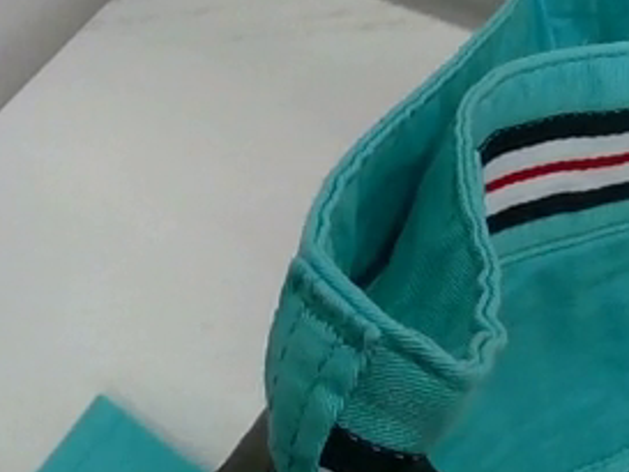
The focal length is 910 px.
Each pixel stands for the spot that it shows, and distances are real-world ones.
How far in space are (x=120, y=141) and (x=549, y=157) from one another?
54.7 cm

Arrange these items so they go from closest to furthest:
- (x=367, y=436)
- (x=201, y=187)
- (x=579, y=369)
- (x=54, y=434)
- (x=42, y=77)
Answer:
1. (x=367, y=436)
2. (x=579, y=369)
3. (x=54, y=434)
4. (x=201, y=187)
5. (x=42, y=77)

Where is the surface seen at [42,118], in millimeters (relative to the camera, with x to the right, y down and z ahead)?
(-196, -84, 677)

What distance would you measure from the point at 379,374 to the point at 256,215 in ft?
1.676

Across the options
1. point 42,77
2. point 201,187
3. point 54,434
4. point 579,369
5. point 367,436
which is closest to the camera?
point 367,436

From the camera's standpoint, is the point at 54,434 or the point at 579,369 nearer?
the point at 579,369

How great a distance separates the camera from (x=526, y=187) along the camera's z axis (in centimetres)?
13.9

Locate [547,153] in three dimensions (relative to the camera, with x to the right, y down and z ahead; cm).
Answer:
(3.5, -1.2, 13.7)

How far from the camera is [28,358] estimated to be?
0.565 metres

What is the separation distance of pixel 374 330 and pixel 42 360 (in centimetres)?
50.5

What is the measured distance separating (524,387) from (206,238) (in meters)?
0.439

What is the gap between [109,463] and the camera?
20.08 inches

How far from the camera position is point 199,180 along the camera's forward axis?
24.61 inches

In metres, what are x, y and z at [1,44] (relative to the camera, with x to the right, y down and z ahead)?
(-0.227, -0.138, 0.685)

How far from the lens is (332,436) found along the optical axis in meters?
0.099

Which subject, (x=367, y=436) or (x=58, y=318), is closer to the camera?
(x=367, y=436)

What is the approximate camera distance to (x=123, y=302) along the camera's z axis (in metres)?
0.579

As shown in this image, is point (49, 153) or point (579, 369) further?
point (49, 153)

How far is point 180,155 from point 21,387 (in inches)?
7.48

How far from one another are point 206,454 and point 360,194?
42.4 cm

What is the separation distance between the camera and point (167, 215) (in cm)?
61.2

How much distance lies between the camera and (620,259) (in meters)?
0.162

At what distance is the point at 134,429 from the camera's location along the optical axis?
521 mm
